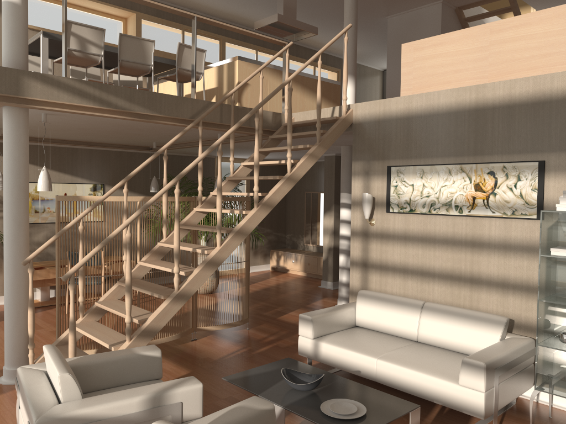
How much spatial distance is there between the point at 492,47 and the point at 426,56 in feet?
2.20

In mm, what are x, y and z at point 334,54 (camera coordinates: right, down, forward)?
(1247, -3850, 11959)

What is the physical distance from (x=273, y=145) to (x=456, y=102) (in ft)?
7.22

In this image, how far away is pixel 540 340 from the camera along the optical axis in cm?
353

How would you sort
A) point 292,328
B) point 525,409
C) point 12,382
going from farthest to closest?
point 292,328, point 12,382, point 525,409

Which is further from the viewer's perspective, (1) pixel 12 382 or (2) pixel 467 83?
(2) pixel 467 83

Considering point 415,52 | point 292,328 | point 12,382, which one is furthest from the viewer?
point 292,328

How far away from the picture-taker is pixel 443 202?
184 inches

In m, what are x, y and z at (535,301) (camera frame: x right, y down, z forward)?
(2.11, 0.74, 4.09)

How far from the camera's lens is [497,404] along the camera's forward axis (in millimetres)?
3412

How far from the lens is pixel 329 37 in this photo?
10.7m

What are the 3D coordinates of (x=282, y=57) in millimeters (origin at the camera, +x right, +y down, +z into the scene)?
(-18, -3419, 10808)

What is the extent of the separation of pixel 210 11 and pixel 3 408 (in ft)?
25.1

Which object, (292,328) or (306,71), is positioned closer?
(292,328)

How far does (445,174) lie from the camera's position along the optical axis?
464 centimetres

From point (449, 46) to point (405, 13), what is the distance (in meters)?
4.80

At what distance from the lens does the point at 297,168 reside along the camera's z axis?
4892 millimetres

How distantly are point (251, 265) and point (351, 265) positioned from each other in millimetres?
5180

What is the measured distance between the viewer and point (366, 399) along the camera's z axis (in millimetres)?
3326

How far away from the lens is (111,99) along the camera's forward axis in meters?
4.66

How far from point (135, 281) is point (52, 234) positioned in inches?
148

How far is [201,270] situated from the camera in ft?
13.6

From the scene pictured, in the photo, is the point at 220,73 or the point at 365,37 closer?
the point at 220,73
